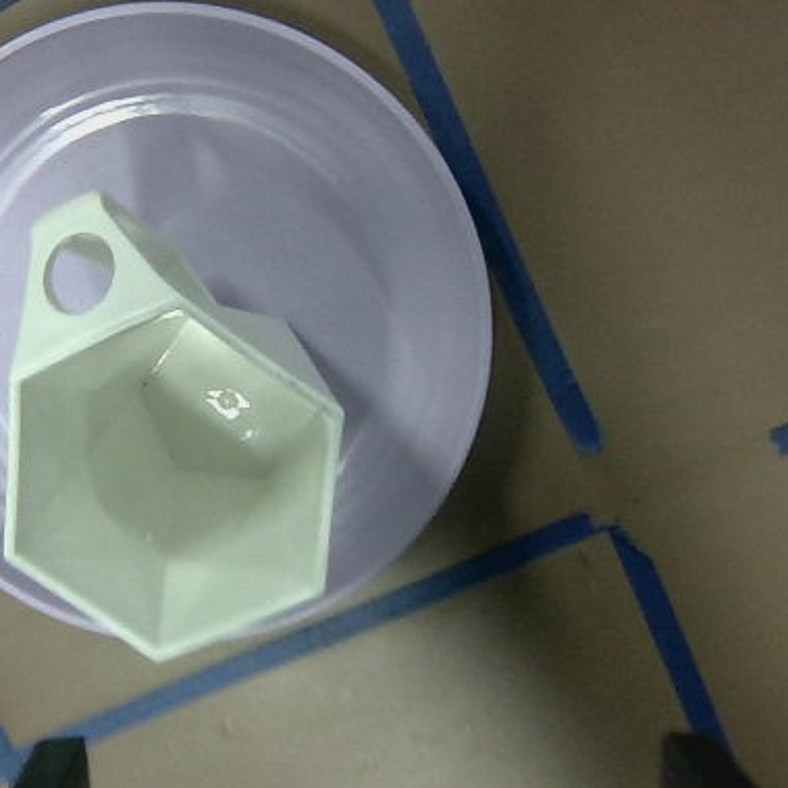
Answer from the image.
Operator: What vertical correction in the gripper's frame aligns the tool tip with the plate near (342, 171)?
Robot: up by 11 cm
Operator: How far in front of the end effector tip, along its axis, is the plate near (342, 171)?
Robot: about 15 cm
